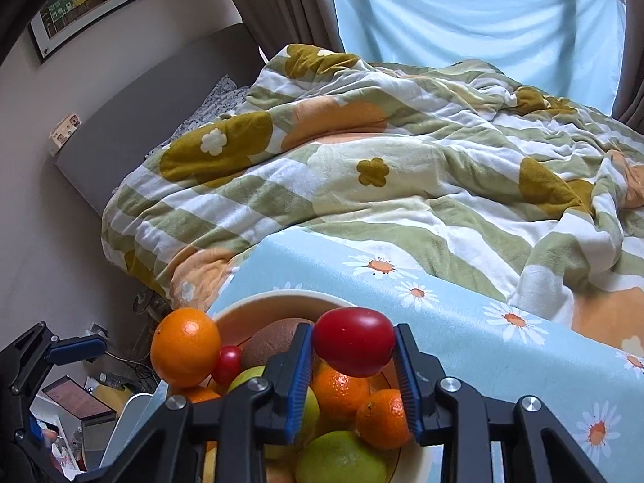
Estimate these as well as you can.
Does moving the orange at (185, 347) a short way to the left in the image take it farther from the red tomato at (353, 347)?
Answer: yes
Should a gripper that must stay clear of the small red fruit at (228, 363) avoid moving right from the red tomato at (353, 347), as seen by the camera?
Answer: no
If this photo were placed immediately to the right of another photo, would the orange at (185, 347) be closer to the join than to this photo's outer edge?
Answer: yes
